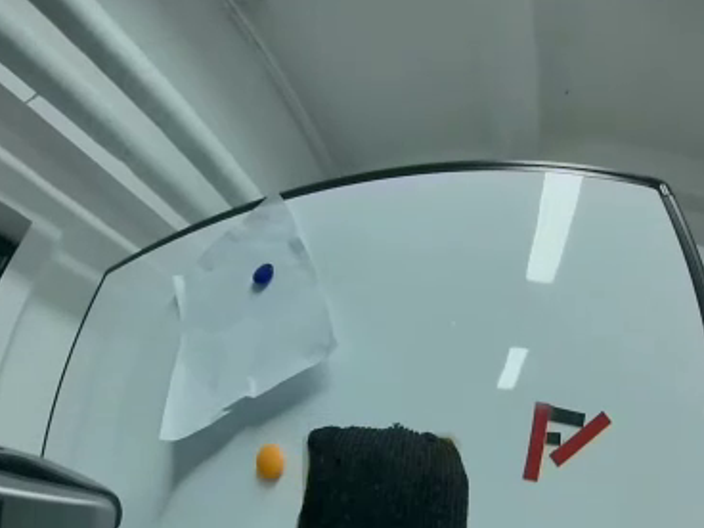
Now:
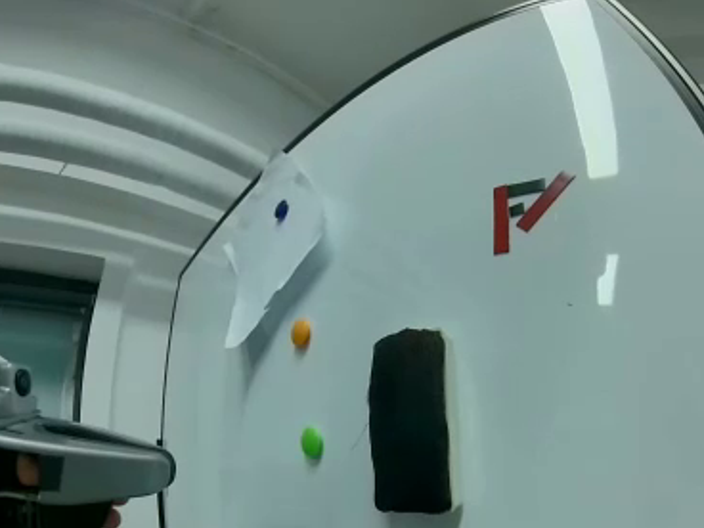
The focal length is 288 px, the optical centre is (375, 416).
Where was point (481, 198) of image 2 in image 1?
[517, 405]
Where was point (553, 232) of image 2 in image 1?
[583, 475]
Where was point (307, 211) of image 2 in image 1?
[301, 301]
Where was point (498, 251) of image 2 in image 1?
[526, 476]
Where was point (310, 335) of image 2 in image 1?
[283, 471]
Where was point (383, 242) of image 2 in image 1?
[400, 401]
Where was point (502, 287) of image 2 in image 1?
[526, 515]
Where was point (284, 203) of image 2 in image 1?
[268, 268]
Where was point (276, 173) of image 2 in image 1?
[267, 221]
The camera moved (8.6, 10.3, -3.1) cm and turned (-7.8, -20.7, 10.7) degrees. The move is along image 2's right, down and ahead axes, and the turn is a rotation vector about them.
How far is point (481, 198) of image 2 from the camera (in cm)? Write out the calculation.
Match in image 1: (517, 405)
Lens distortion: too large to triangulate
Depth ≈ 17.5 cm
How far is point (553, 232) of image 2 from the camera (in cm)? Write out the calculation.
Match in image 1: (583, 475)
Lens distortion: too large to triangulate
Depth ≈ 14.4 cm
